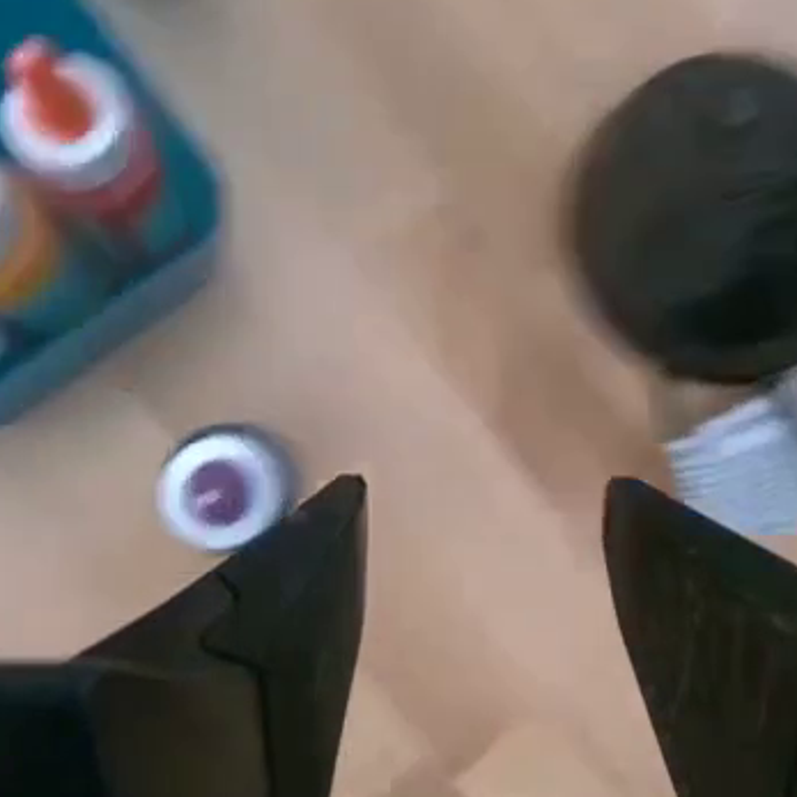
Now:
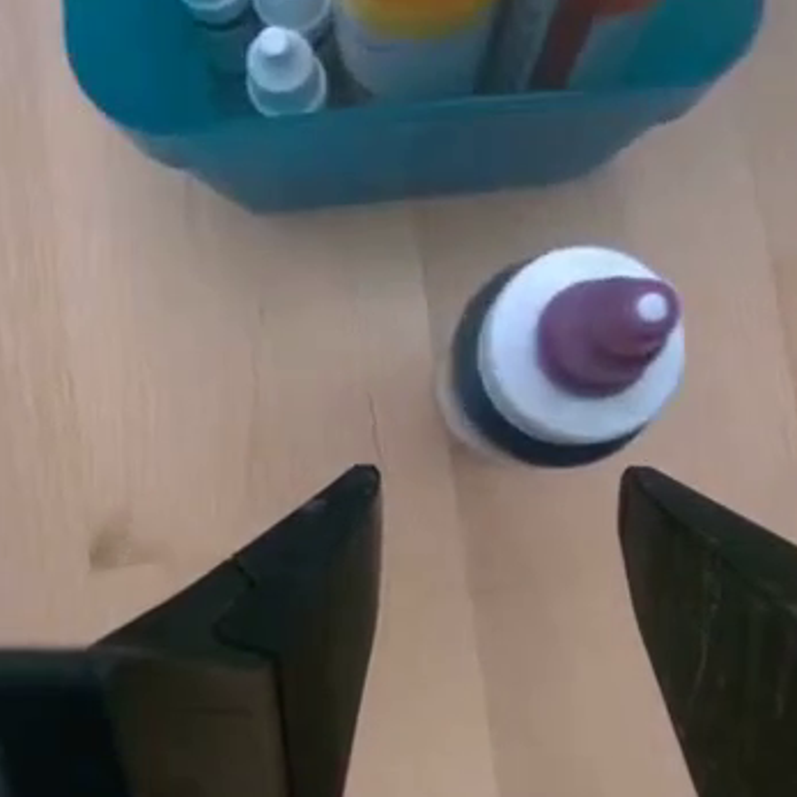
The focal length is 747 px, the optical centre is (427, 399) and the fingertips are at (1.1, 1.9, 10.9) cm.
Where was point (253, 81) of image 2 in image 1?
out of view
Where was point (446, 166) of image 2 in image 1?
[108, 340]
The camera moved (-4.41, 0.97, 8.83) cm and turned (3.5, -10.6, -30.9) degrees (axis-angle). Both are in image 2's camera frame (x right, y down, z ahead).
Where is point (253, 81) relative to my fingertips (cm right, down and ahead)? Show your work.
Same point in image 1: out of view, so can't triangulate
Depth by eye ≈ 16.1 cm
Right of the camera = (x - centre x) * depth / focal length = (253 - 427) * 16.1 / 747 = -3.8 cm
Down from the camera = (y - centre y) * depth / focal length = (81 - 399) * 16.1 / 747 = -6.9 cm
Offset = (right, down, depth) - fingertips = (-3.8, -6.9, 16.1) - (1.1, 1.9, 10.9) = (-4.9, -8.8, 5.2) cm
Would closing now pinch that exact spot? no
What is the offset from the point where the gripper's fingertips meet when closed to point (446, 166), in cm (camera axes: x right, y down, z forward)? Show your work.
Same point in image 1: (108, 340)
Lens distortion: small
Without the rotation = (108, 340) rotated by (-3.5, 10.6, 30.9) degrees = (315, 275)
Shift in x = 315 - 446 = -131 px
Pixels from centre = 315 - 427 = -112 px
Depth = (focal length * move right - pixels from centre * move ahead) / shift = (747 * (-4.41) - (-112) * 8.83) / (-131) = (-3294.27 - (-988.96)) / (-131) = -2305.31 / (-131) = 17.6 cm
Right of the camera = (x - centre x) * depth / focal length = (446 - 427) * 17.6 / 747 = 0.4 cm
Down from the camera = (y - centre y) * depth / focal length = (166 - 399) * 17.6 / 747 = -5.5 cm
Offset = (right, down, depth) - fingertips = (0.4, -5.5, 17.6) - (1.1, 1.9, 10.9) = (-0.7, -7.4, 6.7) cm
Would closing now pinch that exact spot? no
